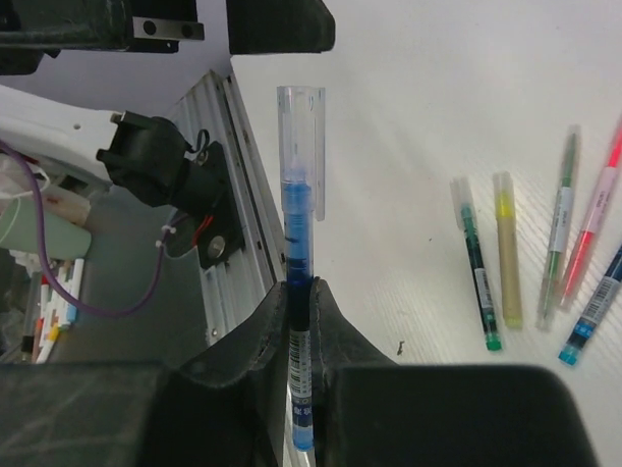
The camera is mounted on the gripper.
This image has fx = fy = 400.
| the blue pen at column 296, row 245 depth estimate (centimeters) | 14 |
